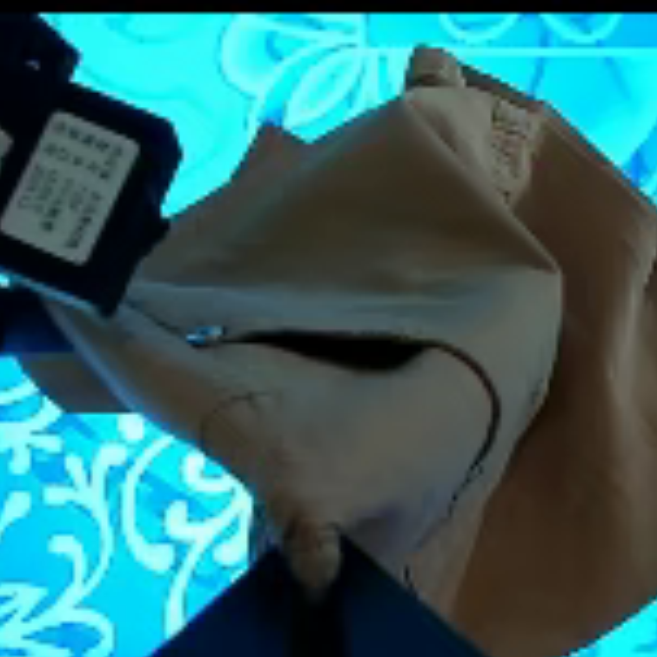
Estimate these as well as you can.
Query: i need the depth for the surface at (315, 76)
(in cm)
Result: approx. 50.8 centimeters
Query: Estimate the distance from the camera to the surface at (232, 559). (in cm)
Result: approx. 48.8 centimeters
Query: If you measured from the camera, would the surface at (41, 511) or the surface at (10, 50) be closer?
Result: the surface at (10, 50)
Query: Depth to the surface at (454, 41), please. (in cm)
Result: approx. 51.4 centimeters
